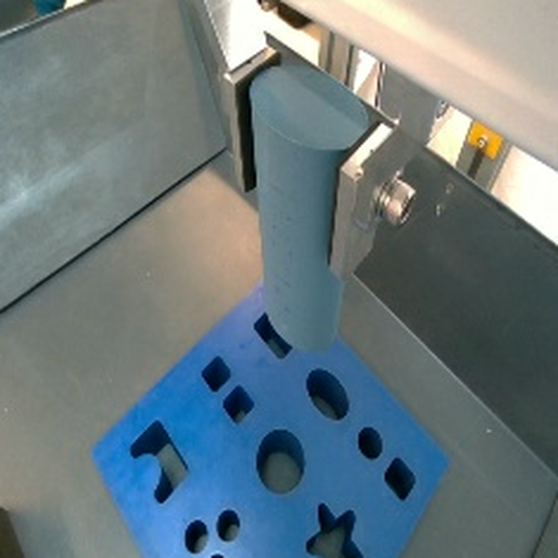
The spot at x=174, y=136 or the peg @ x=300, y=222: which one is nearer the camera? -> peg @ x=300, y=222
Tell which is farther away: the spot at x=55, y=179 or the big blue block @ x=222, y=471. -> spot at x=55, y=179
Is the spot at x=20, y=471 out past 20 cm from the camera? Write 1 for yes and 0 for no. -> 1
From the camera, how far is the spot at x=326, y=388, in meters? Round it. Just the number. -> 0.38
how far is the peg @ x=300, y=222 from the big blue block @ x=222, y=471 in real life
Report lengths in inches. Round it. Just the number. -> 9
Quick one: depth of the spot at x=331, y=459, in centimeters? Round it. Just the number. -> 33
